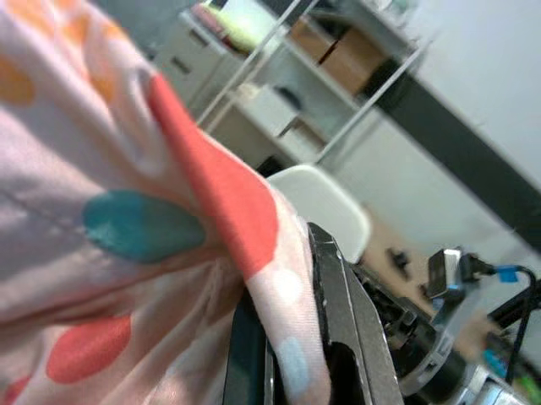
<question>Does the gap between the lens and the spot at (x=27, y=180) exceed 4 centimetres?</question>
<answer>yep</answer>
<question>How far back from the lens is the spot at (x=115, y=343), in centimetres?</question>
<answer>9.2</answer>
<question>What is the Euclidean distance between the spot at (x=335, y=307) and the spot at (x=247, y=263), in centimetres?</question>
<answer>2.0</answer>
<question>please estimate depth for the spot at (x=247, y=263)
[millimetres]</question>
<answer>67</answer>
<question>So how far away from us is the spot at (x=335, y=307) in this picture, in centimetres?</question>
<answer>6.9</answer>
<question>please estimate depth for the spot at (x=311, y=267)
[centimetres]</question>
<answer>7.7</answer>
